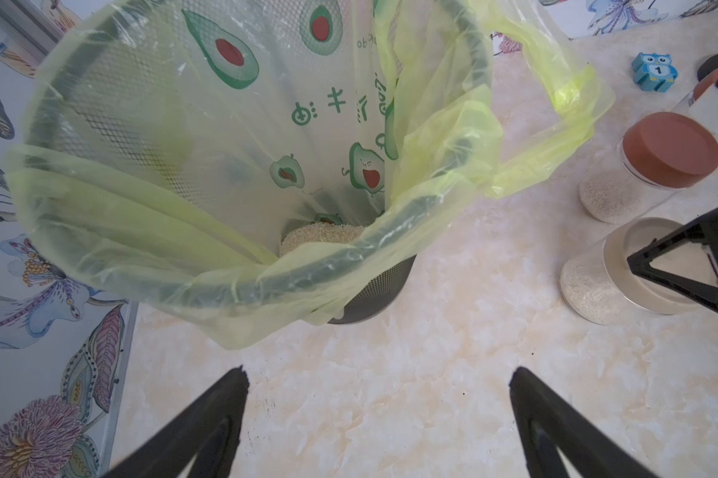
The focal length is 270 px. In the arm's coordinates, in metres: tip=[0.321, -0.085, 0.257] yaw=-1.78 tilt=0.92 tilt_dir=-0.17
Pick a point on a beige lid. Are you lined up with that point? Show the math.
Beige lid: at (687, 261)
Spot straight below the gripper: (392, 376)
Error right in the image ≈ 0.202 m
Error up in the image ≈ 0.064 m
Image right, in the arm's axes = (cos(yaw), sin(yaw)) = (cos(-1.78), sin(-1.78)) = (-0.208, -0.978)
Image up, in the arm's axes = (-sin(yaw), cos(yaw)) = (0.978, -0.208)
Move = error right × image right + error up × image up = 0.202 × (-0.208, -0.978) + 0.064 × (0.978, -0.208) = (0.021, -0.211) m
New position = tip + move = (0.321, -0.085) + (0.021, -0.211) = (0.342, -0.296) m
Length of the move = √(0.021² + (-0.211)²) = 0.212 m
Lined up (within 0.02 m)? 0.212 ≥ 0.02, so no
